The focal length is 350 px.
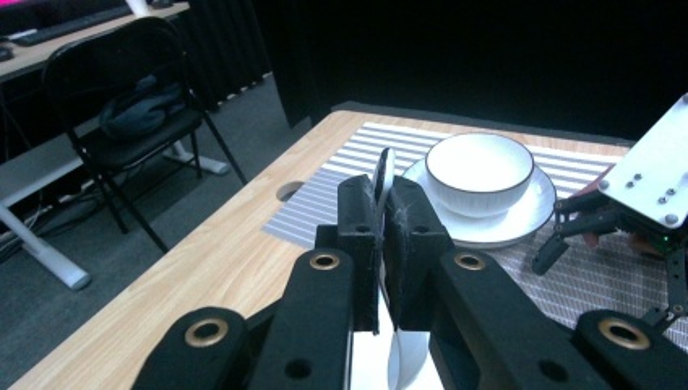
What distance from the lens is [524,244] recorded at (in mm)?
384

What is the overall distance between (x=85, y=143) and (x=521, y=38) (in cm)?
154.2

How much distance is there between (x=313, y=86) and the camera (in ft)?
5.02

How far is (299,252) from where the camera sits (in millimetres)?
435

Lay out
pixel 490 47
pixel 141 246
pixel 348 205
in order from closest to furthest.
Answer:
pixel 348 205
pixel 490 47
pixel 141 246

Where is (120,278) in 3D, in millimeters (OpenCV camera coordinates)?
(-844, 313, 1323)

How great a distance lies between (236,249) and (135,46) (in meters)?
0.93

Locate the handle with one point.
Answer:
[385, 168]

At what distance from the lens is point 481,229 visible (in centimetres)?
40.1

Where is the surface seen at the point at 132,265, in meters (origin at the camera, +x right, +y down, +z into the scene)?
(-0.828, 0.273, 1.368)

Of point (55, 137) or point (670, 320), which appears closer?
point (670, 320)

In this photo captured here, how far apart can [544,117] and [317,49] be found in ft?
3.09

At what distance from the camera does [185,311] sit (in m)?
0.40

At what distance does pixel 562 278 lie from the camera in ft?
1.13

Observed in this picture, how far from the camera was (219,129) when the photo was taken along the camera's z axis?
2.14 metres

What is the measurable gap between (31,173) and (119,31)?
2.788ft

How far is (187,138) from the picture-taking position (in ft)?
6.63

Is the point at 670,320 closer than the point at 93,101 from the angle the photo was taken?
Yes
